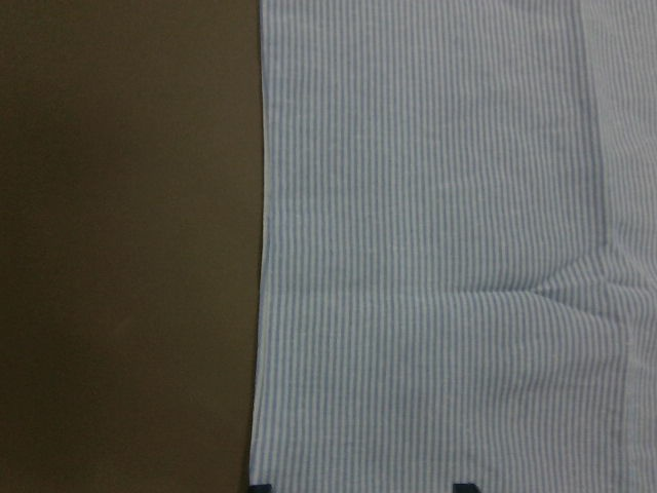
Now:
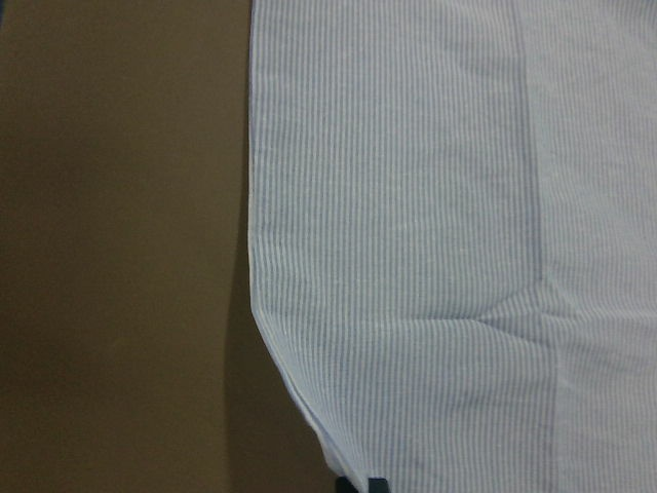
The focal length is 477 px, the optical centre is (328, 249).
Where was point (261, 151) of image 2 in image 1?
[278, 103]
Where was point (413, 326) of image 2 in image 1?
[459, 300]
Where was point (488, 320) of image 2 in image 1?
[545, 292]
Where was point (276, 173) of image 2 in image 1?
[296, 128]
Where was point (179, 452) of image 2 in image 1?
[196, 450]
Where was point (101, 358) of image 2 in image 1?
[103, 345]
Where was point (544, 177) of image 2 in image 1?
[605, 125]
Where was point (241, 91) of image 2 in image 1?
[253, 35]
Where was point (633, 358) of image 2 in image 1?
out of view
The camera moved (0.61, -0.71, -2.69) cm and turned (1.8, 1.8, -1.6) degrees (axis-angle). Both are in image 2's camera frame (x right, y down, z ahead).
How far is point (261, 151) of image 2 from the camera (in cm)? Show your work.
In image 1: (278, 103)
Lens distortion: small
Without the rotation = (278, 103) rotated by (-1.8, -1.8, 1.6) degrees = (267, 117)
Disparity in y = 117 - 151 = -34 px
Pixels from centre = 117 - 249 = -132 px
Depth = (focal length * move down - pixels from centre * move ahead) / disparity = (477 * (-0.71) - (-132) * (-2.69)) / (-34) = (-338.67 - 355.08) / (-34) = -693.75 / (-34) = 20.4 cm
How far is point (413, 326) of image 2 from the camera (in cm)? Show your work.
In image 1: (459, 300)
Lens distortion: small
Without the rotation = (459, 300) rotated by (-1.8, -1.8, 1.6) degrees = (442, 318)
Disparity in x = 442 - 413 = 29 px
Pixels from centre = 442 - 328 = 114 px
Depth = (focal length * move right - pixels from centre * move ahead) / disparity = (477 * 0.61 - 114 * (-2.69)) / 29 = (290.97 - (-306.66)) / 29 = 597.63 / 29 = 20.6 cm
